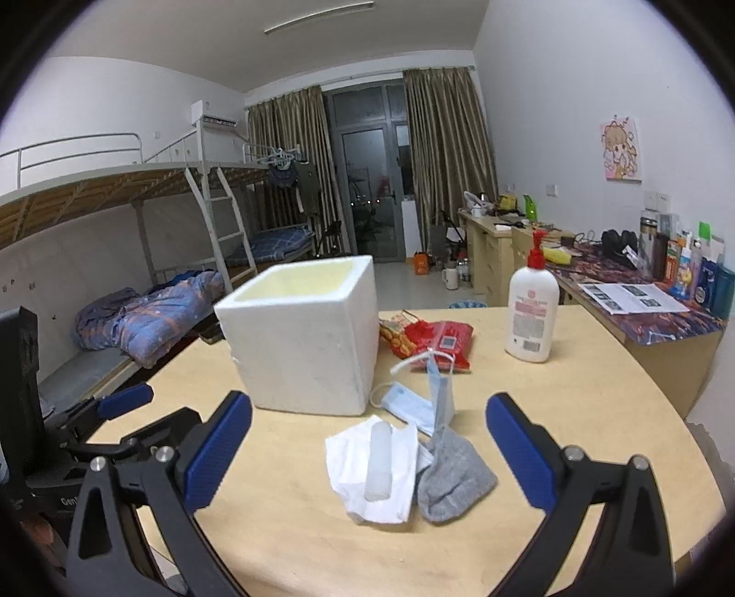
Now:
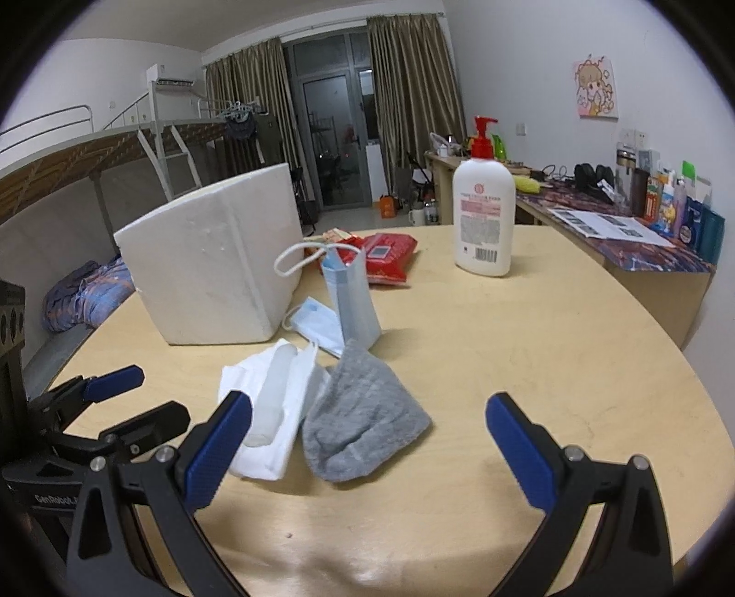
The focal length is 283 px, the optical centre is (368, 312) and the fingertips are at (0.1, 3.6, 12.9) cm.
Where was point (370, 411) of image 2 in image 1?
[461, 474]
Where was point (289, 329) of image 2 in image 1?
[378, 406]
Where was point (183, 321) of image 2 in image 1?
[280, 392]
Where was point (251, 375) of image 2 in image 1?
[353, 445]
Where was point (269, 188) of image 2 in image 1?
[365, 288]
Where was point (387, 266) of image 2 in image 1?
[455, 356]
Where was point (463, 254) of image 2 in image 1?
[513, 344]
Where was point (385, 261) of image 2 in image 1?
[454, 352]
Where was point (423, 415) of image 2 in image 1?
[492, 475]
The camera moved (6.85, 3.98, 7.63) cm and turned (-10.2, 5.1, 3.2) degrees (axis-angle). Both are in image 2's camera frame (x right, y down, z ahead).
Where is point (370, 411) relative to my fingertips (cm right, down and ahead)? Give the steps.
Match in image 1: (461, 474)
Lens distortion: too large to triangulate
Depth ≈ 16.6 cm
Right of the camera ≈ 0.1 cm
Down from the camera ≈ 6.1 cm
From the fingertips = (right, down, depth) − fingertips = (0.1, 6.1, 16.6) − (0.1, 3.6, 12.9) = (0.0, 2.5, 3.7) cm
Between the fingers? no
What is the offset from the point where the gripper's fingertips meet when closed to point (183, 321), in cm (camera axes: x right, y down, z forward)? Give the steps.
Match in image 1: (280, 392)
Lens distortion: too large to triangulate
Depth ≈ 26.7 cm
Right of the camera ≈ -20.7 cm
Down from the camera ≈ 1.0 cm
From the fingertips = (right, down, depth) − fingertips = (-20.7, 1.0, 26.7) − (0.1, 3.6, 12.9) = (-20.8, -2.6, 13.8) cm
Between the fingers? no
